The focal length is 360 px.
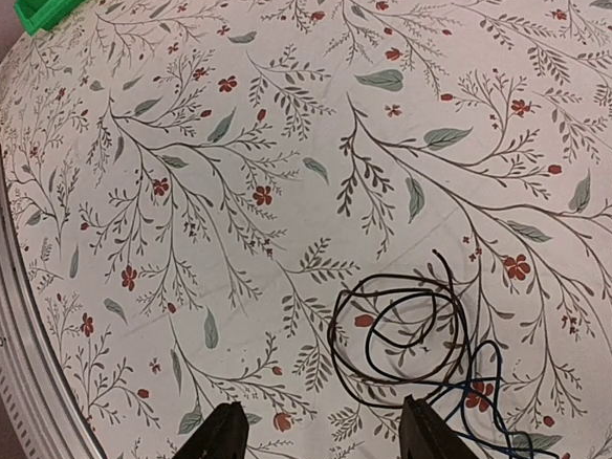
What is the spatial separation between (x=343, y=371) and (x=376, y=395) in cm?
2.4

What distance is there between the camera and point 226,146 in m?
0.249

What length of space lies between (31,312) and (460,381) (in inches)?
14.67

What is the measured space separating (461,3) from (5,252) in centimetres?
52.0

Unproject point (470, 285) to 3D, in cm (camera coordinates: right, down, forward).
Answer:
(9.2, 3.1, 18.4)

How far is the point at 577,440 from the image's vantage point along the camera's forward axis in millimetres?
141

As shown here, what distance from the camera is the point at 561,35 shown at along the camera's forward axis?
0.199 m

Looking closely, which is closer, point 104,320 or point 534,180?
point 534,180

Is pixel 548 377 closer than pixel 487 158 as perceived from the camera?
Yes

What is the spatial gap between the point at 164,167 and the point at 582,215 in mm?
295

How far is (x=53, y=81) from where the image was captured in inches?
14.22

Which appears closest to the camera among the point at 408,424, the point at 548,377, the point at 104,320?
the point at 408,424

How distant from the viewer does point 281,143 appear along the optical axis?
0.779ft

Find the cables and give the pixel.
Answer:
[399,327]

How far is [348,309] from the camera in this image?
0.200m

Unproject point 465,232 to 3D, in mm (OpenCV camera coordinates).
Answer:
(92, 1, 191)

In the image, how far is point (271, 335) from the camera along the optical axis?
208 millimetres

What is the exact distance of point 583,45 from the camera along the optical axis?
0.192 m
